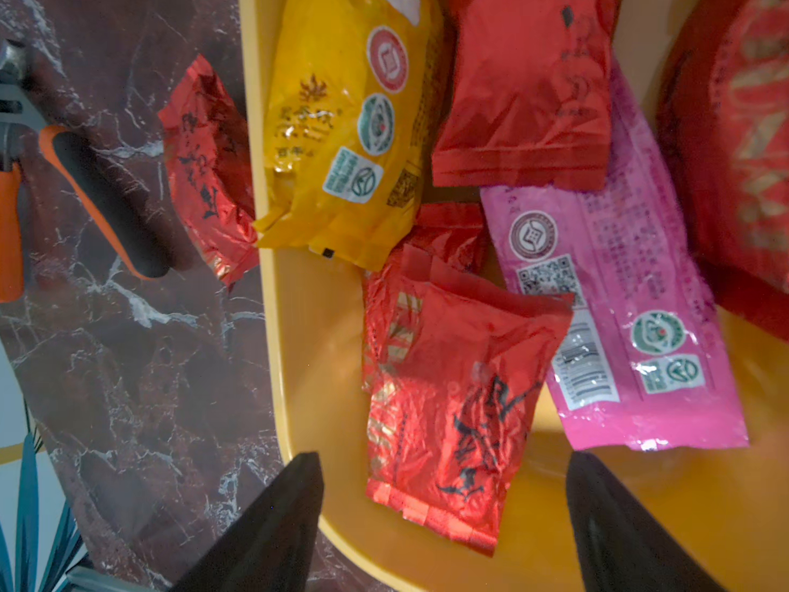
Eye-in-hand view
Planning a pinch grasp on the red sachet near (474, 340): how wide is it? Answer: Best guess: 5.0 centimetres.
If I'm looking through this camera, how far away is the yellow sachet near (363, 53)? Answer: The camera is 9.2 centimetres from the yellow sachet near (363, 53).
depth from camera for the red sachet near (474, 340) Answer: About 10.9 centimetres.
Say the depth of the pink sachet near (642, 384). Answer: That's 11.3 centimetres.
